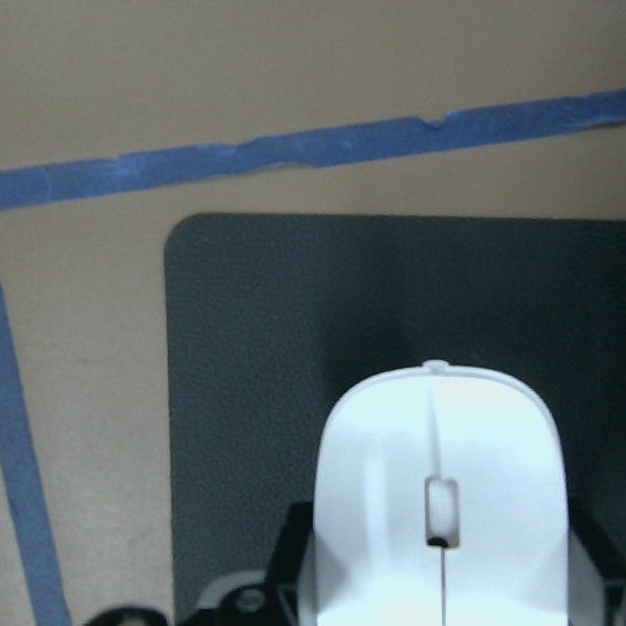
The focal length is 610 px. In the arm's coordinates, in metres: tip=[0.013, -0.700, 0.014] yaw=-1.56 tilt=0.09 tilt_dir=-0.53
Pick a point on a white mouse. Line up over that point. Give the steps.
White mouse: at (441, 492)
Going straight down, the gripper lands at: (434, 531)
Offset right in the image ≈ -0.001 m
Offset up in the image ≈ 0.019 m
Image right, in the arm's axes = (cos(yaw), sin(yaw)) = (cos(-1.56), sin(-1.56)) = (0.011, -1.000)
Image up, in the arm's axes = (-sin(yaw), cos(yaw)) = (1.000, 0.011)
Move = offset right × image right + offset up × image up = -0.001 × (0.011, -1.000) + 0.019 × (1.000, 0.011) = (0.019, 0.001) m
New position = tip + move = (0.013, -0.700) + (0.019, 0.001) = (0.032, -0.699) m
Length of the move = √(0.019² + 0.001²) = 0.019 m
Lined up before the move (within 0.02 m)? 0.019 < 0.02, so yes
